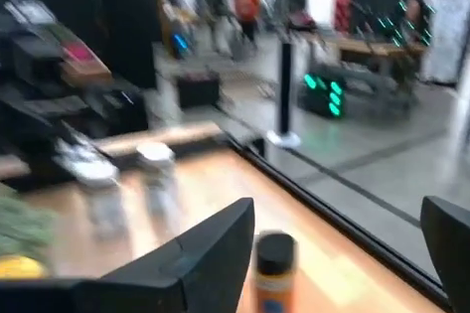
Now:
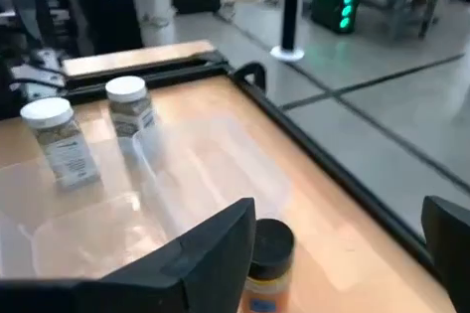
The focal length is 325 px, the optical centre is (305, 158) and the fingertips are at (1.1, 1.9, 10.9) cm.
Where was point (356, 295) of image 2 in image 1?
[353, 309]
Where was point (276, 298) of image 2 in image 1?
[283, 301]
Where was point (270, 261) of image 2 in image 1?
[274, 258]
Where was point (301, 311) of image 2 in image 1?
out of view
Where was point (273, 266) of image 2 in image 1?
[277, 263]
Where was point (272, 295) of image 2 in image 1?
[279, 294]
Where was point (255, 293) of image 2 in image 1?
[266, 293]
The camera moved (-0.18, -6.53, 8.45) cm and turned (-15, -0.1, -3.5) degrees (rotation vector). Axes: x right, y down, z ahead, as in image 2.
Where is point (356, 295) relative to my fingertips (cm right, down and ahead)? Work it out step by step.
Match in image 1: (353, 309)
Lens distortion: small
Corrected for the turn = (353, 309) rotated by (15, 0.1, 3.5) degrees = (344, 217)
Parallax in y = 217 - 295 = -78 px
Pixels from centre = 217 - 158 = 59 px
Depth = (focal length * move down - pixels from centre * move ahead) / parallax = (325 * (-6.53) - 59 * 8.45) / (-78) = (-2122.25 - 498.55) / (-78) = -2620.8 / (-78) = 33.6 cm
Right of the camera = (x - centre x) * depth / focal length = (356 - 305) * 33.6 / 325 = 5.3 cm
Down from the camera = (y - centre y) * depth / focal length = (295 - 158) * 33.6 / 325 = 14.2 cm
Offset = (right, down, depth) - fingertips = (5.3, 14.2, 33.6) - (1.1, 1.9, 10.9) = (4.2, 12.3, 22.7) cm
Is that point where the fingertips would close? no
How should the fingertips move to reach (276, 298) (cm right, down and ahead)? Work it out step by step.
Match in image 1: (283, 301)
Lens distortion: small
Corrected for the turn = (283, 301) rotated by (15, 0.1, 3.5) degrees = (280, 207)
Parallax in y = 207 - 298 = -91 px
Pixels from centre = 207 - 158 = 49 px
Depth = (focal length * move down - pixels from centre * move ahead) / parallax = (325 * (-6.53) - 49 * 8.45) / (-91) = (-2122.25 - 414.05) / (-91) = -2536.3 / (-91) = 27.9 cm
Right of the camera = (x - centre x) * depth / focal length = (276 - 305) * 27.9 / 325 = -2.5 cm
Down from the camera = (y - centre y) * depth / focal length = (298 - 158) * 27.9 / 325 = 12.0 cm
Offset = (right, down, depth) - fingertips = (-2.5, 12.0, 27.9) - (1.1, 1.9, 10.9) = (-3.6, 10.1, 17.0) cm
Is that point where the fingertips would close? no
